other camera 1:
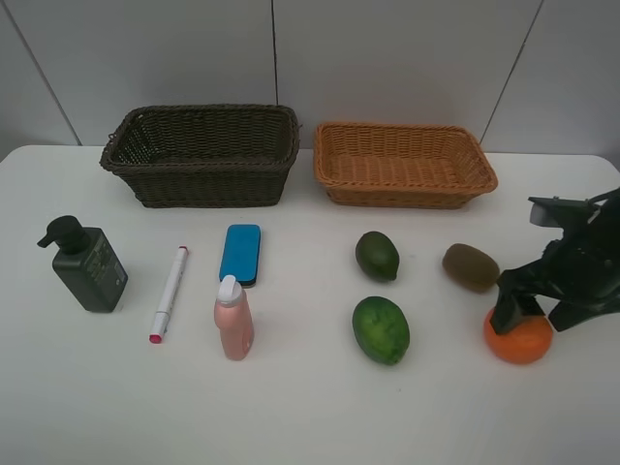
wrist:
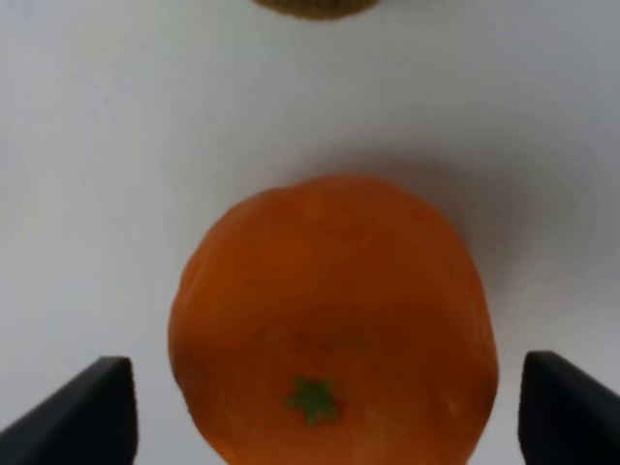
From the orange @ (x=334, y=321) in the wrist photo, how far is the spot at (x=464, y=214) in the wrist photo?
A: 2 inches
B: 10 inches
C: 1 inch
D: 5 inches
A
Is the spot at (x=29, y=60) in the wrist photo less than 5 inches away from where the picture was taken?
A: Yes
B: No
B
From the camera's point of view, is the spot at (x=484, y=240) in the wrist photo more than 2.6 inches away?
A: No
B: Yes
B
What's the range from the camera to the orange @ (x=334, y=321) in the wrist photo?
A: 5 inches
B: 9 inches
A
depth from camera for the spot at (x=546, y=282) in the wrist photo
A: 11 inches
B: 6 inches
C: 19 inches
B
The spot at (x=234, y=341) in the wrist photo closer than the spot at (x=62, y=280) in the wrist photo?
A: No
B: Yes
B
